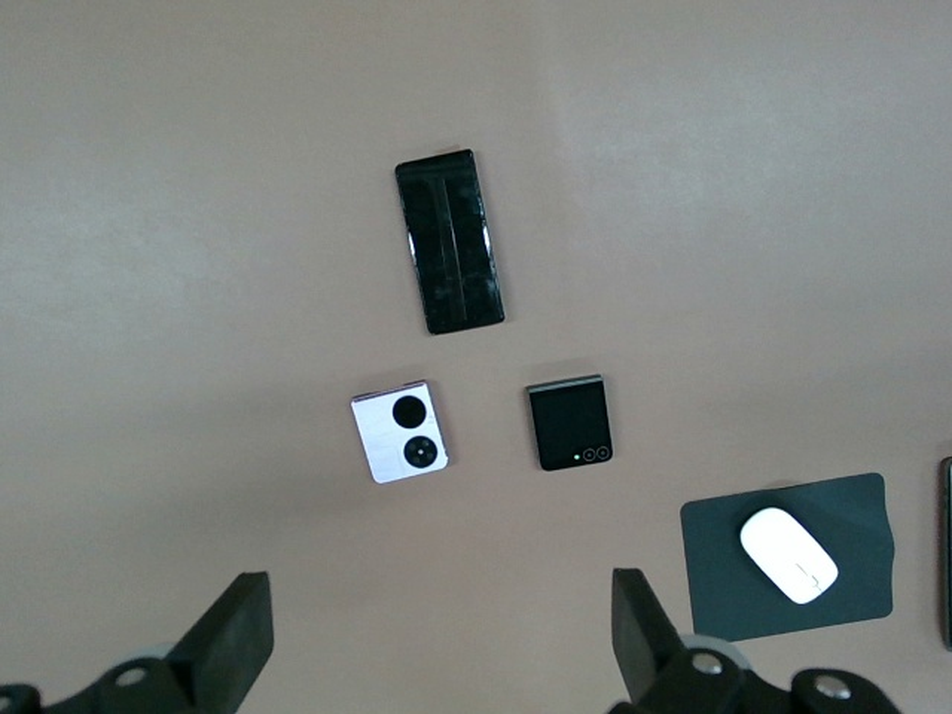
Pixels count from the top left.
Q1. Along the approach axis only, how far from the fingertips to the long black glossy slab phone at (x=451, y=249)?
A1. About 374 mm.

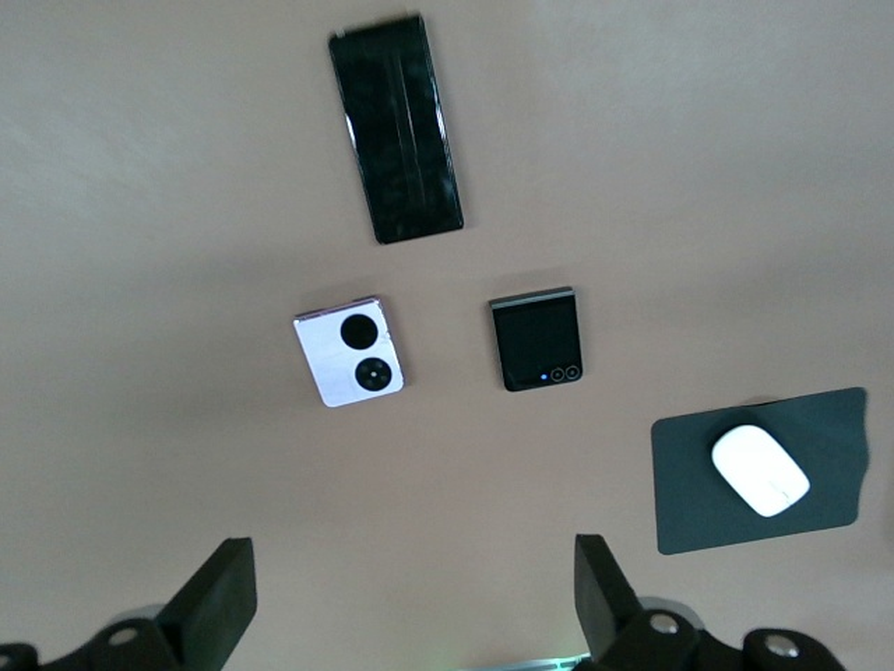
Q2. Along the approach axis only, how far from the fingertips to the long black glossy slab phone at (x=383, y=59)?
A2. About 251 mm.

